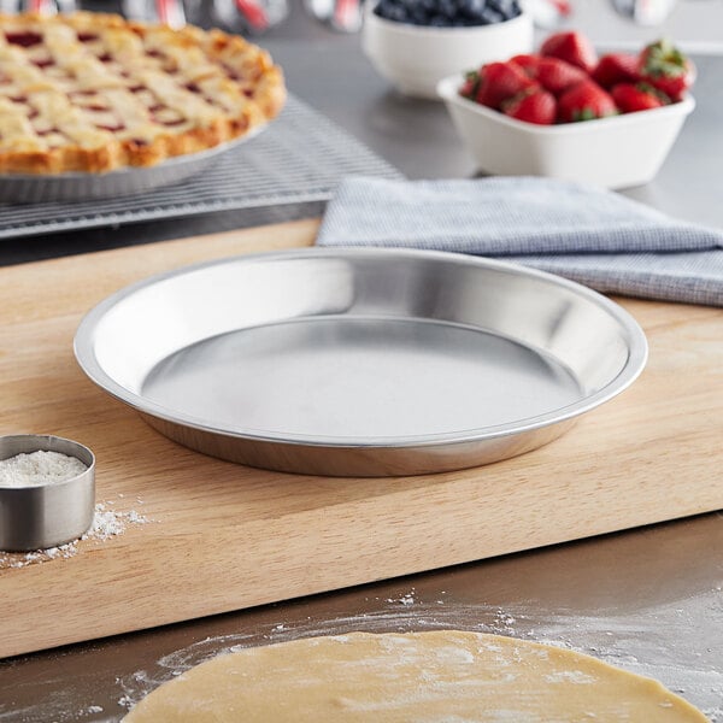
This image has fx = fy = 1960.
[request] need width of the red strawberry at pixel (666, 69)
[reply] Something like 3 centimetres.
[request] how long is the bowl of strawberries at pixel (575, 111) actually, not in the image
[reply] It measures roughly 14 centimetres.
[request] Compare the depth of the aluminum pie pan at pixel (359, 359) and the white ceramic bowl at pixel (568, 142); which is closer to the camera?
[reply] The aluminum pie pan sits closer.
